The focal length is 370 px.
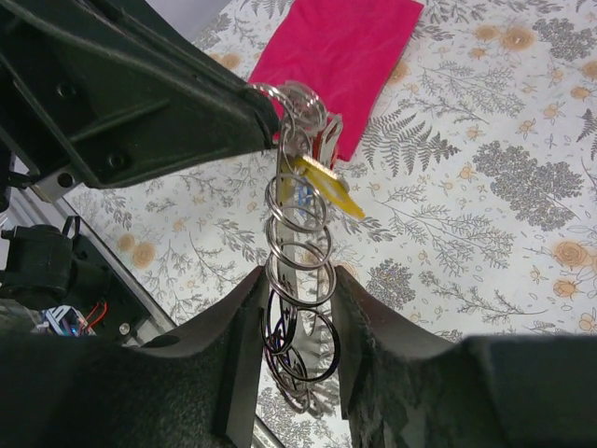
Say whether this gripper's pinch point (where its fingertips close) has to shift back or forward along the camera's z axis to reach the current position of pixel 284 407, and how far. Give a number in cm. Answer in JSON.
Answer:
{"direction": "forward", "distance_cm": 25.7}

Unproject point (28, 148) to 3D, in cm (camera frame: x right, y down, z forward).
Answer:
(-10.9, -3.2, 14.4)

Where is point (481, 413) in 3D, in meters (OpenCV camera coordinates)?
(0.015, 0.016, 0.031)

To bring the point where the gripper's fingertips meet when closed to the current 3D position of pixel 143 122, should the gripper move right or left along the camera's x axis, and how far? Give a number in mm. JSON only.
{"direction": "left", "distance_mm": 58}

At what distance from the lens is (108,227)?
22.29 inches

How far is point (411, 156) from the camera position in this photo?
47.6 cm

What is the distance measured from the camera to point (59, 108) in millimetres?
134

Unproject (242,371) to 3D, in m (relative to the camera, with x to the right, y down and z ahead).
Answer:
(-0.013, 0.031, 0.080)

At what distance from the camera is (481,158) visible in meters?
0.450

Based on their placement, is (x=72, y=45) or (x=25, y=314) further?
(x=25, y=314)

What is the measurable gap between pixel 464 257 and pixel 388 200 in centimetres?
11.2

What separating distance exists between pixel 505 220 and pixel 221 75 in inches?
15.59

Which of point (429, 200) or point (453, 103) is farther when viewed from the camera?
point (453, 103)

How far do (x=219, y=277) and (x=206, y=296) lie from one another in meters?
0.029

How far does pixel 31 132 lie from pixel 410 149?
16.68 inches

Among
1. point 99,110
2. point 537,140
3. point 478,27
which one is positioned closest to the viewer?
point 99,110

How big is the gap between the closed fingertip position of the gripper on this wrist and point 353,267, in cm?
30.3

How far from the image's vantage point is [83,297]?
0.479 m

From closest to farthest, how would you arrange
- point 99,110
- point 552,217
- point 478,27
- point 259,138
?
point 259,138 < point 99,110 < point 552,217 < point 478,27

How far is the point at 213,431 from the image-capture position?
0.065 m

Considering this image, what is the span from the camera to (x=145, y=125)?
136 millimetres

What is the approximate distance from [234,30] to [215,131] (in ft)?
2.065

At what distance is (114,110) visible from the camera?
0.137 m

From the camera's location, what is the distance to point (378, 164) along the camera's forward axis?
484 millimetres

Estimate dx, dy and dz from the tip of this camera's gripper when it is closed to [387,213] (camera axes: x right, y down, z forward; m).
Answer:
(0.108, -0.037, 0.307)

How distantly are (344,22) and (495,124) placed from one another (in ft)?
0.926

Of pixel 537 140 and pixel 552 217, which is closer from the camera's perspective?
pixel 552 217
